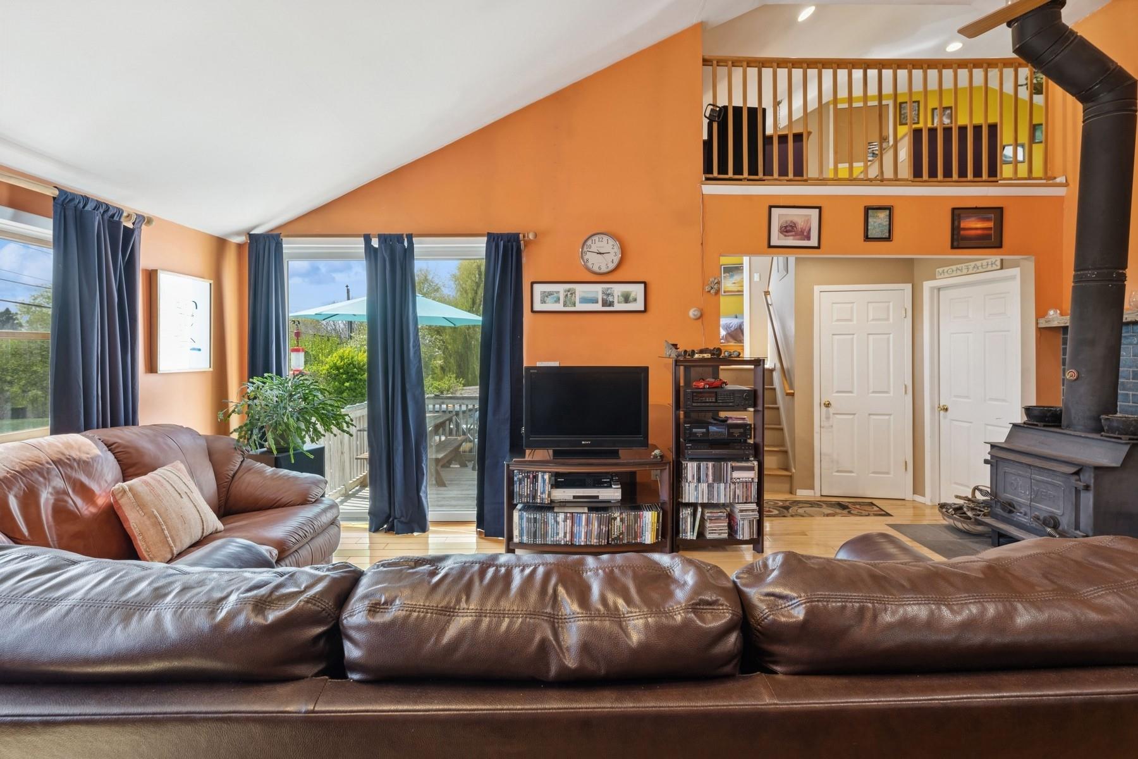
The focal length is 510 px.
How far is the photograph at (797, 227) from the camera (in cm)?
376.0
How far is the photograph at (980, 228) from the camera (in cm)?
376.0
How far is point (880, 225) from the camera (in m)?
3.749
